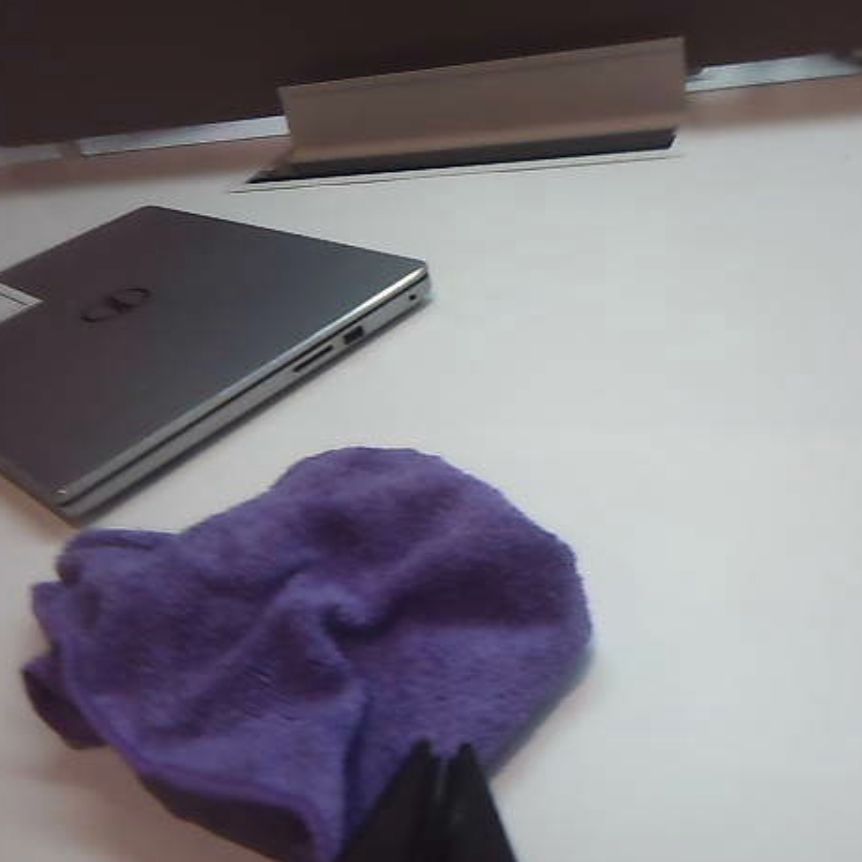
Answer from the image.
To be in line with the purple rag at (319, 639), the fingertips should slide 52 mm to the left.
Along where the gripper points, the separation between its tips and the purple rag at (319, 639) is 116 mm.
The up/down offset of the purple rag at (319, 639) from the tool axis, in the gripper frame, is 92 mm down.
